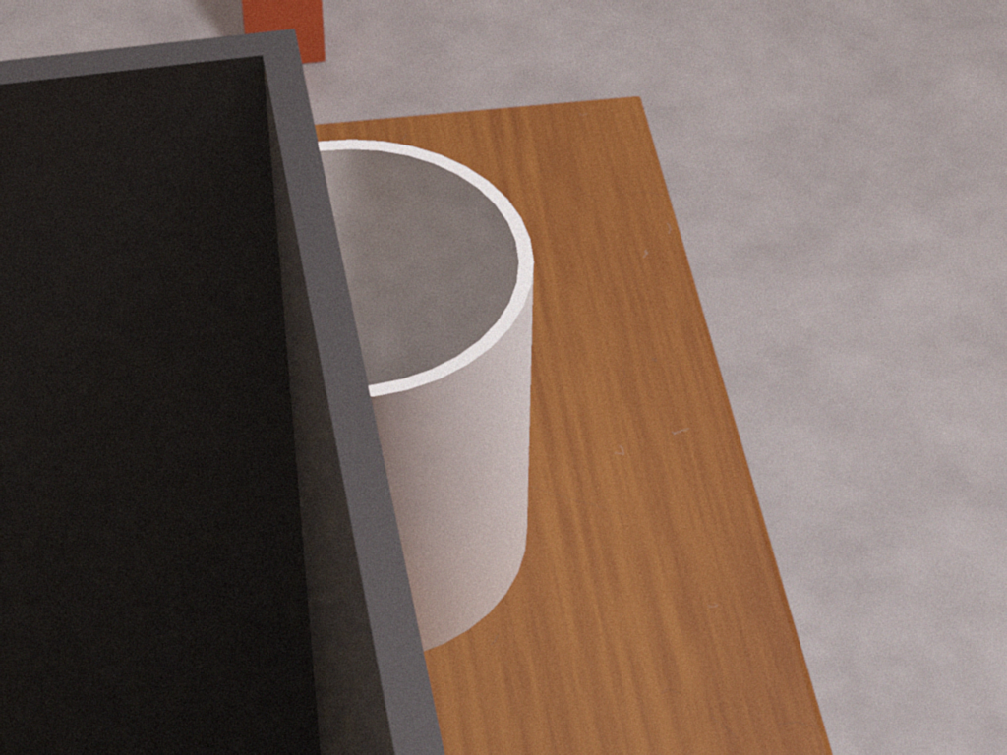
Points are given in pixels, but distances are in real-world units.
the spot at (413, 725) to the spot at (137, 473) dist: 151 millimetres
range delta the spot at (813, 418) minus the spot at (137, 473): 1179 millimetres
the spot at (873, 276) observed depth: 1674 millimetres
camera-to-spot at (967, 289) distance: 1666 millimetres
depth to the spot at (413, 725): 259 millimetres
